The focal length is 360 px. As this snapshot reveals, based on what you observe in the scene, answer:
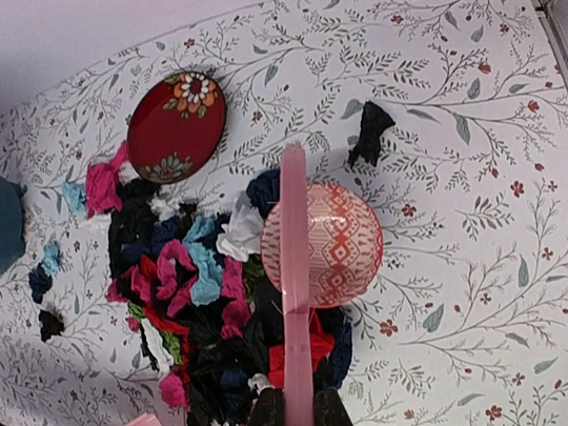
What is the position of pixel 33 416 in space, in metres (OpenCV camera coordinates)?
(-0.490, 0.388, 0.499)

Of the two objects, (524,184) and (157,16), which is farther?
(157,16)

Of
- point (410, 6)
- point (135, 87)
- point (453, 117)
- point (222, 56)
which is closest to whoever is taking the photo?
point (453, 117)

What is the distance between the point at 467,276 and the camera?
0.34 meters

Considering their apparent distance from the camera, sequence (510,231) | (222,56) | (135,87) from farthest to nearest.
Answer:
1. (135,87)
2. (222,56)
3. (510,231)

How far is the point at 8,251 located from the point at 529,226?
78.3 cm

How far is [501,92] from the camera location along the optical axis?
0.35 metres

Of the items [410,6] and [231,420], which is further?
[410,6]

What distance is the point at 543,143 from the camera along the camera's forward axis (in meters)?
0.33

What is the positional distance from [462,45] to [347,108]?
0.17 meters

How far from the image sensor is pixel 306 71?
424 mm

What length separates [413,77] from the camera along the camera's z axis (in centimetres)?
38.3

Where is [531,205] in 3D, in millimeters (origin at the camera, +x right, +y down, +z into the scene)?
(268, -9, 325)

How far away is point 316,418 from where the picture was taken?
0.249 ft

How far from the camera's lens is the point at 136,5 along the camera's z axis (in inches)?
17.02

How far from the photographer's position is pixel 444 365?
33.0cm

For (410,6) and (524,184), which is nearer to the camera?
(524,184)

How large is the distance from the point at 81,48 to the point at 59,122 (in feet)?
0.47

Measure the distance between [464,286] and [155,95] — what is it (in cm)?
46.4

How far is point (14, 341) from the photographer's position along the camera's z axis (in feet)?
1.75

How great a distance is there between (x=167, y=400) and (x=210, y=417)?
60mm

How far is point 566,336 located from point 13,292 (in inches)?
34.26

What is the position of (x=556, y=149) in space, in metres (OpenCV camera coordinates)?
(0.309, -0.074, 0.322)
